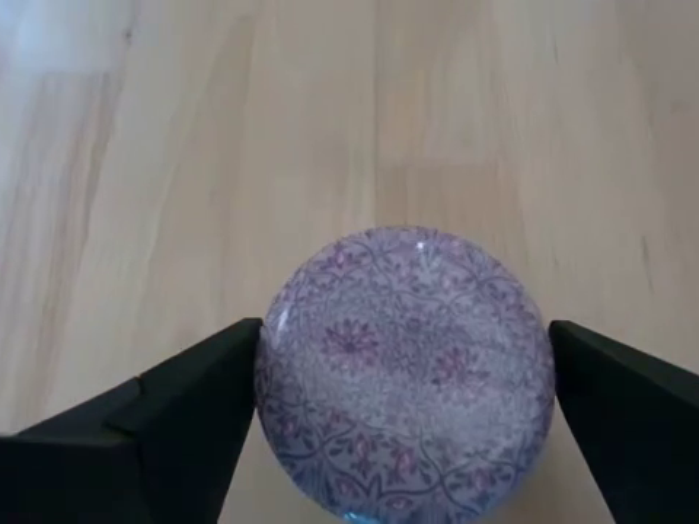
Estimate depth: the spot at <529, 361>. Report lengths in centimeters.
=> 9 cm.
Where along the depth axis is the round pink patterned candle @ <405, 364>, counting from the camera, in centimeters?
=> 9 cm.
distance from camera to the spot at <648, 312>, in centimeters?
=> 13 cm.
From where this photo was taken, how far away is the spot at <303, 479>, in centimeters?
=> 9 cm.
Is the distance from the camera to the spot at <632, 451> greater than the distance to the spot at <174, 352>? (yes/no)
=> No.
